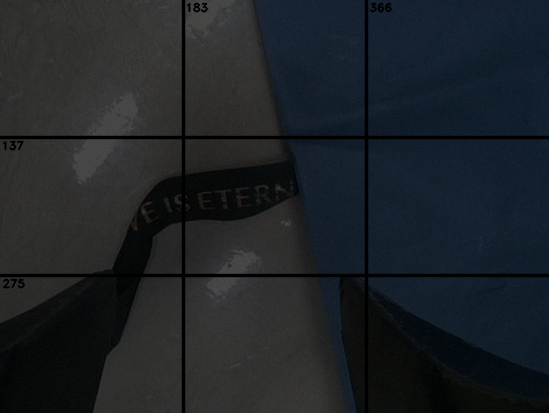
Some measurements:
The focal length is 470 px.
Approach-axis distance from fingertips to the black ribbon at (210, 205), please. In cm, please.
approximately 6.2 cm
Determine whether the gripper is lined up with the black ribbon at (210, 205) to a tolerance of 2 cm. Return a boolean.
false
